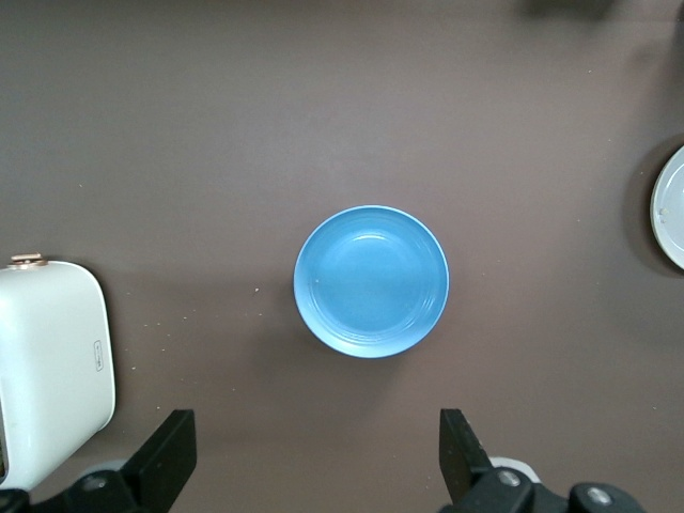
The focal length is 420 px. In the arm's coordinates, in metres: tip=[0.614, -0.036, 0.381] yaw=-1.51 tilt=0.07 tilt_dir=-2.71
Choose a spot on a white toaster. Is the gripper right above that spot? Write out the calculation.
White toaster: pixel (56, 350)
Going straight down, the gripper lands at: (330, 263)
Offset right in the image ≈ -0.289 m
Offset up in the image ≈ -0.065 m
Image right, in the arm's axes = (cos(yaw), sin(yaw)) = (cos(-1.51), sin(-1.51)) = (0.061, -0.998)
Image up, in the arm's axes = (-sin(yaw), cos(yaw)) = (0.998, 0.061)
Move = offset right * image right + offset up * image up = -0.289 * (0.061, -0.998) + (-0.065) * (0.998, 0.061) = (-0.082, 0.284) m
Goal = tip + move = (0.614, -0.036) + (-0.082, 0.284) = (0.532, 0.248) m
Distance to move = sqrt((-0.082)^2 + 0.284^2) = 0.296 m
Lined up (within 0.02 m)? 0.296 >= 0.02, so no
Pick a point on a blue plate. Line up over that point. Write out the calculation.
Blue plate: pixel (371, 271)
Going straight down, the gripper lands at: (330, 263)
Offset right in the image ≈ 0.053 m
Offset up in the image ≈ -0.012 m
Image right, in the arm's axes = (cos(yaw), sin(yaw)) = (cos(-1.51), sin(-1.51)) = (0.061, -0.998)
Image up, in the arm's axes = (-sin(yaw), cos(yaw)) = (0.998, 0.061)
Move = offset right * image right + offset up * image up = 0.053 * (0.061, -0.998) + (-0.012) * (0.998, 0.061) = (-0.009, -0.054) m
Goal = tip + move = (0.614, -0.036) + (-0.009, -0.054) = (0.605, -0.090) m
Distance to move = sqrt((-0.009)^2 + (-0.054)^2) = 0.055 m
Already lined up (within 0.02 m)? 0.055 >= 0.02, so no
